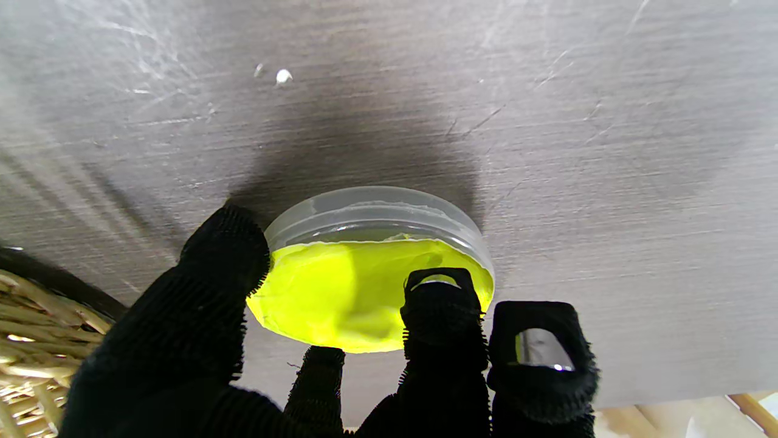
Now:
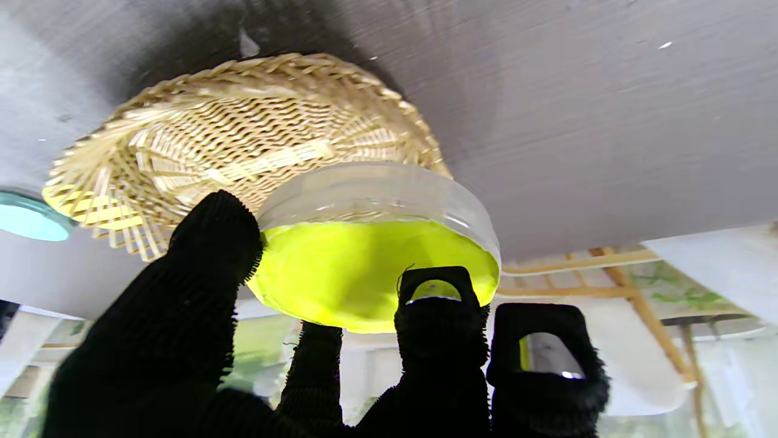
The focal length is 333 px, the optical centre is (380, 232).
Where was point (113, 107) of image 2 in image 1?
out of view
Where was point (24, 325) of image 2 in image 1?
out of view
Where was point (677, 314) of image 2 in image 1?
out of view
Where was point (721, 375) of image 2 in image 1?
out of view
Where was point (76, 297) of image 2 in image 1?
out of view
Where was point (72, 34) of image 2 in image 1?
out of view
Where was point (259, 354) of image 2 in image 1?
out of view
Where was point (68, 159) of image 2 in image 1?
out of view
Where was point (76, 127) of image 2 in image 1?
out of view
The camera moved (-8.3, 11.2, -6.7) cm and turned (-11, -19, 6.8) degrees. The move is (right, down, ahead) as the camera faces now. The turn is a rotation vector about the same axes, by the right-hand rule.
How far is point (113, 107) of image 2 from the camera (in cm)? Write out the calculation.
In image 1: out of view, so can't triangulate
Depth by eye ≈ 26.3 cm
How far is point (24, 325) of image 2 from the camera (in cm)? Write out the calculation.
In image 1: out of view, so can't triangulate
Depth by eye ≈ 73.9 cm
